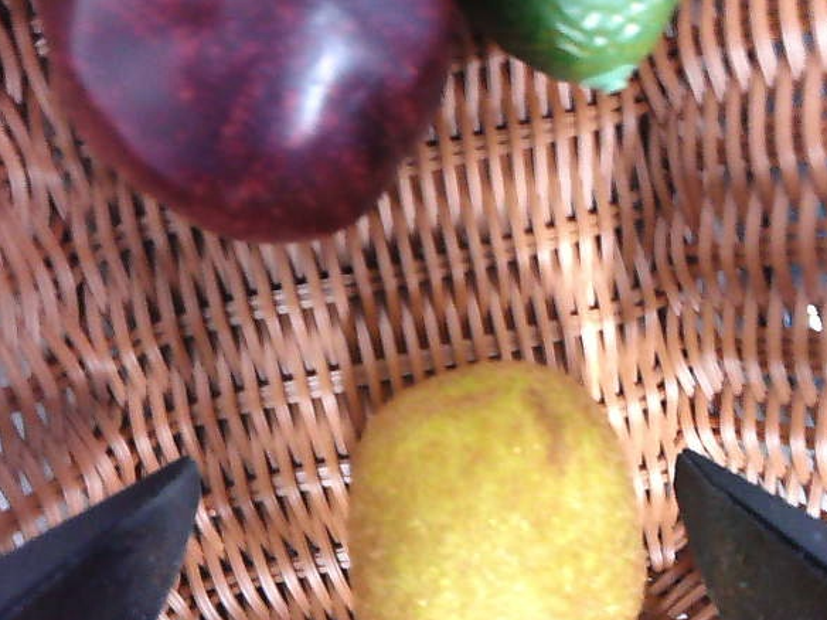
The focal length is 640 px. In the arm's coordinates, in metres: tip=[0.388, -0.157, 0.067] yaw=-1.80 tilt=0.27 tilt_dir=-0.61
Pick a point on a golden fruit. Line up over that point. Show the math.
Golden fruit: at (493, 521)
Where the gripper would land: (445, 470)
Gap right in the image ≈ 0.007 m
Gap up in the image ≈ -0.004 m
Image right, in the arm's axes = (cos(yaw), sin(yaw)) = (cos(-1.80), sin(-1.80)) = (-0.227, -0.974)
Image up, in the arm's axes = (-sin(yaw), cos(yaw)) = (0.974, -0.227)
Move = gap right · image right + gap up · image up = 0.007 · (-0.227, -0.974) + (-0.004) · (0.974, -0.227) = (-0.005, -0.006) m
Goal = tip + move = (0.388, -0.157) + (-0.005, -0.006) = (0.383, -0.163) m
Length of the move = √((-0.005)² + (-0.006)²) = 0.008 m
Lined up to begin with (within 0.02 m)? 0.008 < 0.02, so yes
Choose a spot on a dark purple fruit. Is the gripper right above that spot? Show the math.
Dark purple fruit: at (245, 89)
Where the gripper would land: (445, 470)
Gap right in the image ≈ -0.028 m
Gap up in the image ≈ 0.062 m
Image right, in the arm's axes = (cos(yaw), sin(yaw)) = (cos(-1.80), sin(-1.80)) = (-0.227, -0.974)
Image up, in the arm's axes = (-sin(yaw), cos(yaw)) = (0.974, -0.227)
Move = gap right · image right + gap up · image up = -0.028 · (-0.227, -0.974) + 0.062 · (0.974, -0.227) = (0.067, 0.013) m
Goal = tip + move = (0.388, -0.157) + (0.067, 0.013) = (0.455, -0.144) m
Length of the move = √(0.067² + 0.013²) = 0.068 m
Lined up (within 0.02 m)? 0.068 ≥ 0.02, so no
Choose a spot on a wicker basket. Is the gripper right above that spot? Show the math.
Wicker basket: at (543, 259)
Where the gripper would land: (445, 470)
Gap right in the image ≈ 0.027 m
Gap up in the image ≈ 0.039 m
Image right, in the arm's axes = (cos(yaw), sin(yaw)) = (cos(-1.80), sin(-1.80)) = (-0.227, -0.974)
Image up, in the arm's axes = (-sin(yaw), cos(yaw)) = (0.974, -0.227)
Move = gap right · image right + gap up · image up = 0.027 · (-0.227, -0.974) + 0.039 · (0.974, -0.227) = (0.032, -0.035) m
Goal = tip + move = (0.388, -0.157) + (0.032, -0.035) = (0.420, -0.192) m
Length of the move = √(0.032² + (-0.035)²) = 0.047 m
Lined up (within 0.02 m)? 0.047 ≥ 0.02, so no
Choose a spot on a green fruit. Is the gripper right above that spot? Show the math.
Green fruit: at (578, 19)
Where the gripper would land: (445, 470)
Gap right in the image ≈ 0.022 m
Gap up in the image ≈ 0.079 m
Image right, in the arm's axes = (cos(yaw), sin(yaw)) = (cos(-1.80), sin(-1.80)) = (-0.227, -0.974)
Image up, in the arm's axes = (-sin(yaw), cos(yaw)) = (0.974, -0.227)
Move = gap right · image right + gap up · image up = 0.022 · (-0.227, -0.974) + 0.079 · (0.974, -0.227) = (0.072, -0.039) m
Goal = tip + move = (0.388, -0.157) + (0.072, -0.039) = (0.460, -0.196) m
Length of the move = √(0.072² + (-0.039)²) = 0.082 m
Lined up (within 0.02 m)? 0.082 ≥ 0.02, so no
